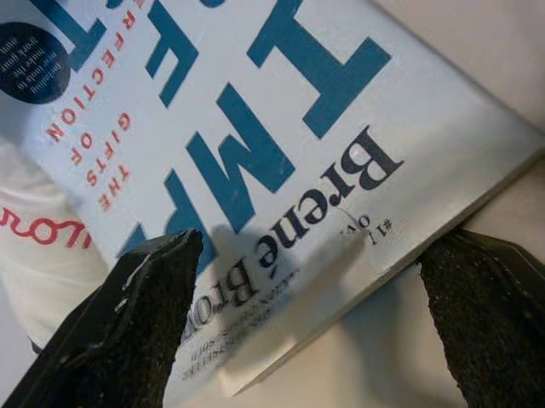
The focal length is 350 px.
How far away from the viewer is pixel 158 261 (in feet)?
0.250

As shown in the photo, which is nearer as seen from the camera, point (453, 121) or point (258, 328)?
point (453, 121)

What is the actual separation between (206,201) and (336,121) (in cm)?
5.5

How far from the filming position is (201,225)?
12.2 cm

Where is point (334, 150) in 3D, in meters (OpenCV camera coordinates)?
(0.016, -0.014, 0.088)

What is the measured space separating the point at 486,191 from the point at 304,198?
1.69 inches

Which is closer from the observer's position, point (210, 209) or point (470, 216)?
point (470, 216)

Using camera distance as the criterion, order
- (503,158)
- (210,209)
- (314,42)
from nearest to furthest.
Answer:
(503,158) → (314,42) → (210,209)

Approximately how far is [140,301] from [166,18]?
0.106 m

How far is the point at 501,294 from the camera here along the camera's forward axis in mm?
64

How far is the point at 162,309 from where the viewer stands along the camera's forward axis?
0.076 m

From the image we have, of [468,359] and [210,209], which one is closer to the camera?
[468,359]

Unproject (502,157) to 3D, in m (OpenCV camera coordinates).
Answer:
(0.047, -0.010, 0.070)

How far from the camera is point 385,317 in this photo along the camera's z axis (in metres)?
0.102

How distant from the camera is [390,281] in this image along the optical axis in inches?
3.86

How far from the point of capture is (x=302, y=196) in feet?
0.312

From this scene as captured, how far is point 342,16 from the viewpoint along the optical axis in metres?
0.085

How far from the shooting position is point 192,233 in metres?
0.095

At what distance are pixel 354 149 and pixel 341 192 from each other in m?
0.011

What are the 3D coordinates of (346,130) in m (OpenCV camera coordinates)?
(0.018, -0.018, 0.086)

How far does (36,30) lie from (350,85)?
14.8 cm

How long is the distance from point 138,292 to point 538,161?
0.089 m

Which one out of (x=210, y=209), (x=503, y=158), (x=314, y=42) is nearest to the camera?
(x=503, y=158)
